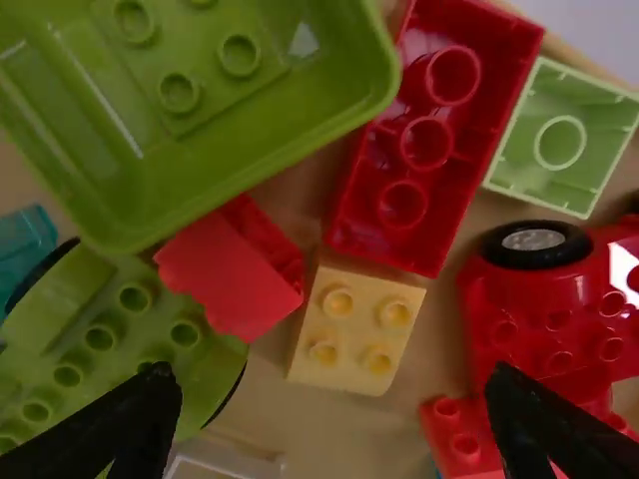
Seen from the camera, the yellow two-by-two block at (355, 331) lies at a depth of 12 cm.
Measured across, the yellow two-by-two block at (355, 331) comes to 3 cm.
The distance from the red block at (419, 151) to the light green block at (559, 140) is 4 cm.
